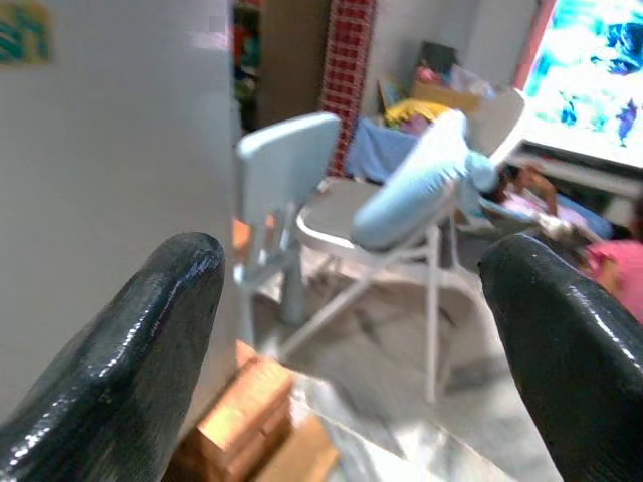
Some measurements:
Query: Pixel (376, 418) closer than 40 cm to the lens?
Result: No.
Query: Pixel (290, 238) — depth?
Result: 104.1 cm.
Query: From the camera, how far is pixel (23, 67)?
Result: 31.9 cm.
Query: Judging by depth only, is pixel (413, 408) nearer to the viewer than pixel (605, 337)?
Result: No.
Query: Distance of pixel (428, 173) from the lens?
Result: 76.1 cm.
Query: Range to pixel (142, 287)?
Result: 6.9 cm.
